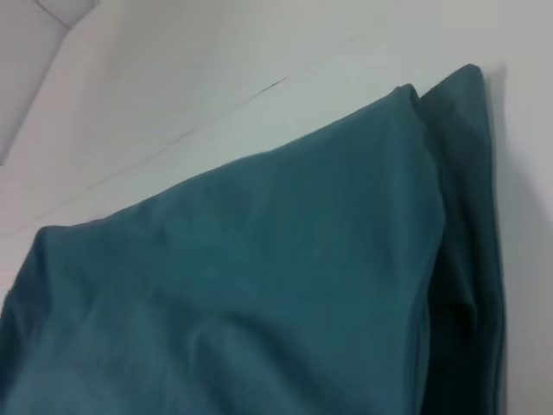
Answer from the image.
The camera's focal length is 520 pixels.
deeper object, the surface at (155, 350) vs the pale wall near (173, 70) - the pale wall near (173, 70)
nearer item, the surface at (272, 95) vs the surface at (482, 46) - the surface at (482, 46)
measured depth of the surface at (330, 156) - 34.3 centimeters
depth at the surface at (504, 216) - 25.1 centimeters
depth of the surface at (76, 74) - 94.2 centimeters
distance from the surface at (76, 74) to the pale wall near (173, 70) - 38.6 centimeters
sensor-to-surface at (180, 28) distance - 70.0 centimeters
